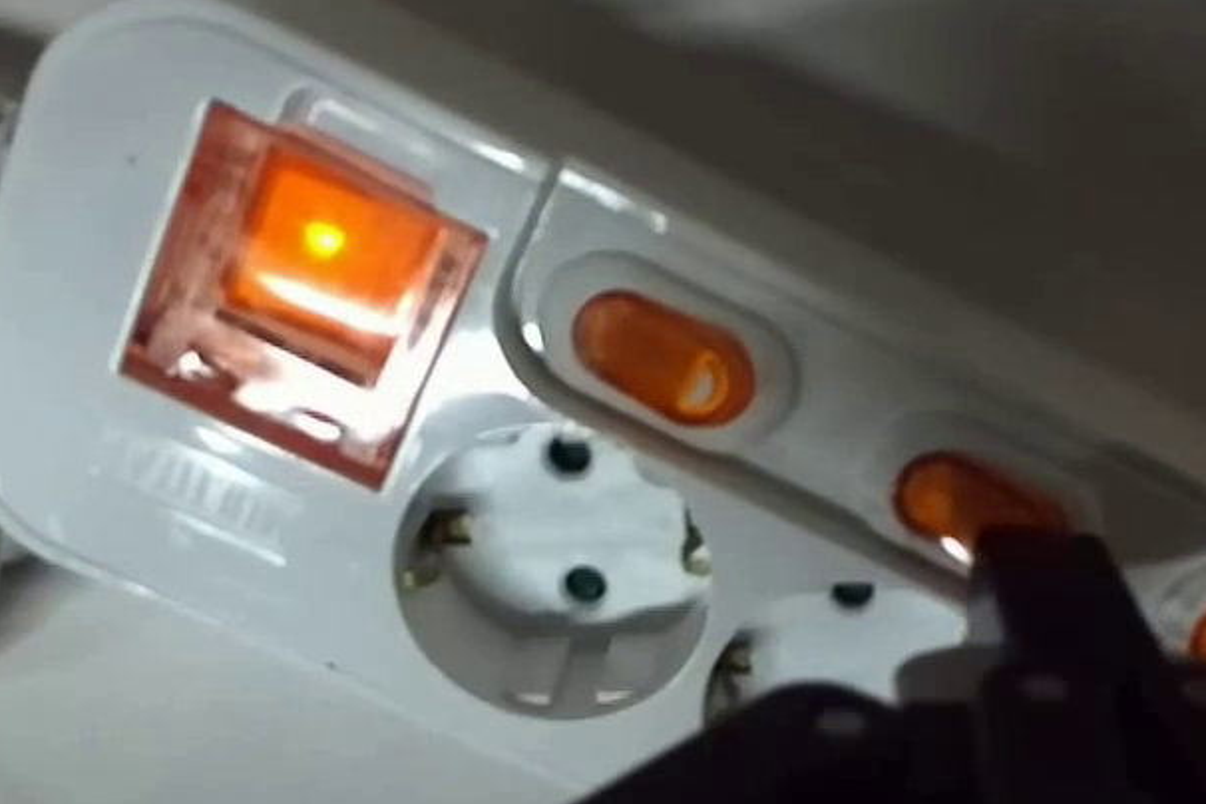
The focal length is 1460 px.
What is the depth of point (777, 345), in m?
0.170
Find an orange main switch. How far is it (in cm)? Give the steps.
Pixel: (958, 500)
Edge pixels: (955, 558), (1000, 472)
Apparent size = √((1000 - 955)² + (558 - 472)²) = 97 px
Physical size ≈ 1.2 cm
Distance from the camera = focal length · physical size / apparent size = 1460 · 1.2 / 97 = 18.1 cm
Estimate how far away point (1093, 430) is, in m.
0.171
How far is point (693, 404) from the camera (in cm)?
17.2
